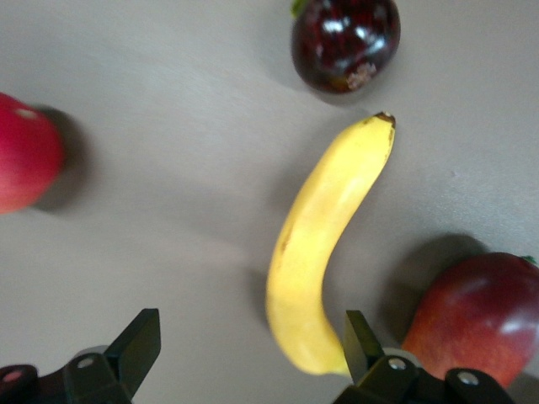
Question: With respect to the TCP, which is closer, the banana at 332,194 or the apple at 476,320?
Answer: The banana.

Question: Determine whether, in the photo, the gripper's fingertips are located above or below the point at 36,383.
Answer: Above.

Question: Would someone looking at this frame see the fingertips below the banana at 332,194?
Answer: Yes.

